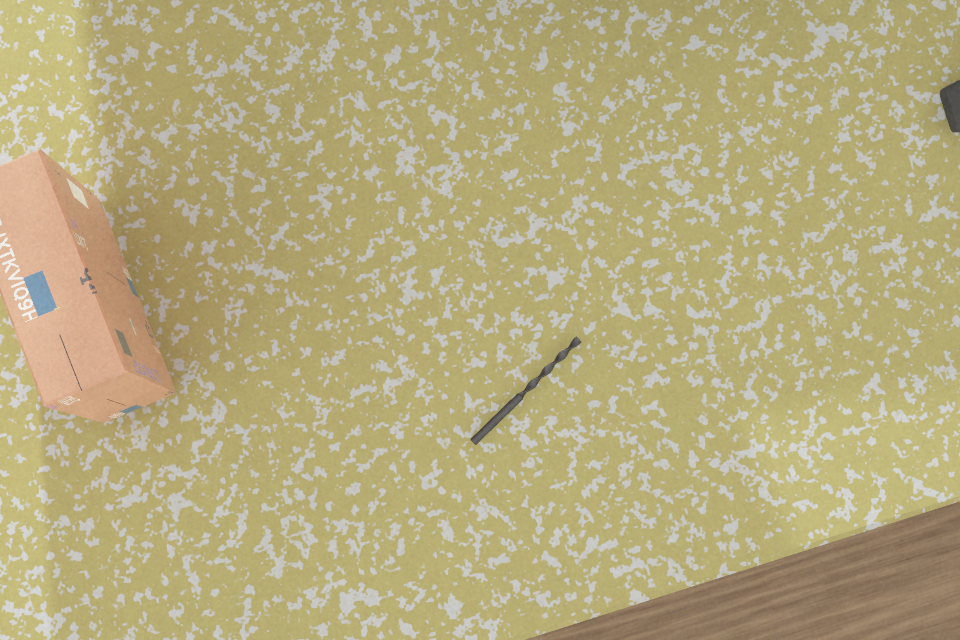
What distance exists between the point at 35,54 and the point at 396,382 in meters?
0.18

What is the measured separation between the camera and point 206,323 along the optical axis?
59.3cm

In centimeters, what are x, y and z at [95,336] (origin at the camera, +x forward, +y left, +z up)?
(50.9, 12.1, -0.5)

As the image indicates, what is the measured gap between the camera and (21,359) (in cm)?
59.2

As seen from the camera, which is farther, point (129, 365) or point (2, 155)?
point (2, 155)

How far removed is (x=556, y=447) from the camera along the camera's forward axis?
58.7 centimetres

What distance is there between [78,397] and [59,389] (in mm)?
11

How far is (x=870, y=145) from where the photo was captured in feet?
1.97

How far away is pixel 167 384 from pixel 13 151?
0.356ft

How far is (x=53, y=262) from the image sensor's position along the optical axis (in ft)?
1.68

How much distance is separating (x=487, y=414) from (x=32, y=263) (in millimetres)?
171

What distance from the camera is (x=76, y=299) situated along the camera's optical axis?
1.676 feet

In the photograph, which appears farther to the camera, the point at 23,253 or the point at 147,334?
the point at 147,334

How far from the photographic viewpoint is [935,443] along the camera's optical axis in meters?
0.59

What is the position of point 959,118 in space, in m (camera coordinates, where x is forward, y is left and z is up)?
(0.593, -0.175, 0.074)

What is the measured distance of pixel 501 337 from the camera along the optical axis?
59.2cm
